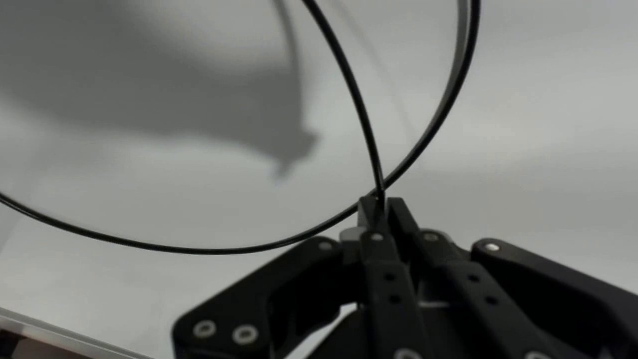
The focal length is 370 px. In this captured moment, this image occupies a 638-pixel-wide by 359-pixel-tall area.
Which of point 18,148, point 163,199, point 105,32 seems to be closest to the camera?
point 105,32

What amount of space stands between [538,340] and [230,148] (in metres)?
0.17

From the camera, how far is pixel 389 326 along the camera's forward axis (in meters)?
0.08

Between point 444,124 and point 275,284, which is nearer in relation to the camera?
point 275,284

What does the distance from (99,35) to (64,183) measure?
0.325ft

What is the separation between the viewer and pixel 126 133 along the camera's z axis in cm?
18.8

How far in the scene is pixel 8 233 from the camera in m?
0.23

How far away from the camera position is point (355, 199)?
0.24m

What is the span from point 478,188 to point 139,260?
9.76 inches

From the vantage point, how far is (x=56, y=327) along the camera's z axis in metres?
0.33

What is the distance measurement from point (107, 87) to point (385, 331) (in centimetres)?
16.2

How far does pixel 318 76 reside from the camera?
0.575 feet

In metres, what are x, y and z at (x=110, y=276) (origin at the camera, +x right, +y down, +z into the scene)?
(-0.160, 0.075, 0.281)

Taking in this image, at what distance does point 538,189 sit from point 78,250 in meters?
0.33

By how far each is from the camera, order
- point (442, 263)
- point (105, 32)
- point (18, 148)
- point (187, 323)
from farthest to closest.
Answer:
point (18, 148)
point (105, 32)
point (442, 263)
point (187, 323)

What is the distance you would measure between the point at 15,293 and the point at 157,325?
117 mm

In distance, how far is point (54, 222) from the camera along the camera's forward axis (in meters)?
0.23

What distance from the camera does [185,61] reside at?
0.16 meters

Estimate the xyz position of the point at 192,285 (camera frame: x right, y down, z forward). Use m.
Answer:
(-0.105, 0.089, 0.305)

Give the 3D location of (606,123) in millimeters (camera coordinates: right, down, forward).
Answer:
(171, -34, 218)

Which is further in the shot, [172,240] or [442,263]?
[172,240]

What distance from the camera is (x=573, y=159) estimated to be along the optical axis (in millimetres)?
239
